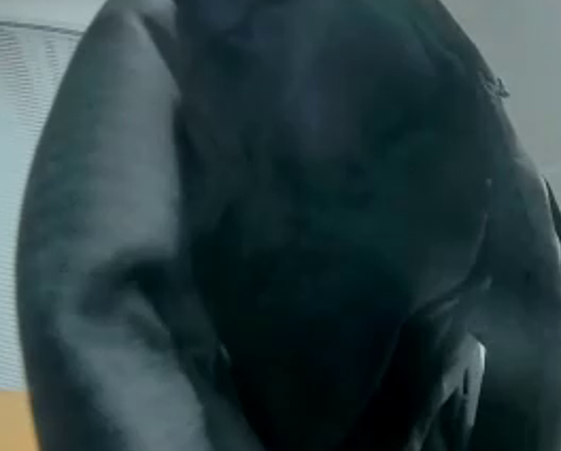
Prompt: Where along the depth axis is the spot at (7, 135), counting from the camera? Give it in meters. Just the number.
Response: 1.116

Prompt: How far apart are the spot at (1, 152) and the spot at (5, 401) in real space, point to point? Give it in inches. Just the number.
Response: 41.2

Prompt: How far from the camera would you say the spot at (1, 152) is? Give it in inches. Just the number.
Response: 42.7

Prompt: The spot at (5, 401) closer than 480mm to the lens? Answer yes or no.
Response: no

